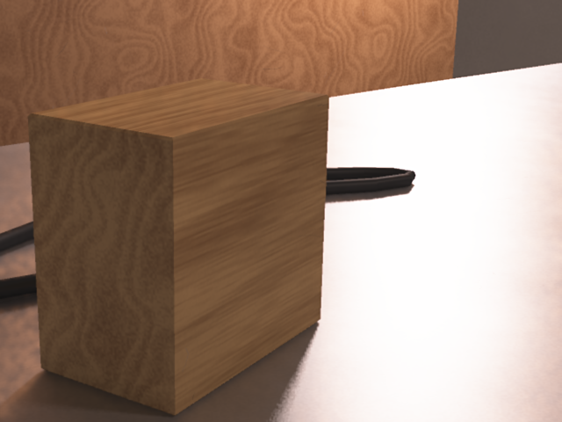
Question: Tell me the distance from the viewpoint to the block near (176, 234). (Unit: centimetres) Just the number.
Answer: 19.3

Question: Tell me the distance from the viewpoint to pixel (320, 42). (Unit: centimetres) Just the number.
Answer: 94.0

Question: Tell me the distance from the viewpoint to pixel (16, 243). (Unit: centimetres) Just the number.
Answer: 30.4

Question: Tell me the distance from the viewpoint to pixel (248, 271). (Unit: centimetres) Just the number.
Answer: 21.9

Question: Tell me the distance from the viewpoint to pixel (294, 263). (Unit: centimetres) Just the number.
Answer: 23.7

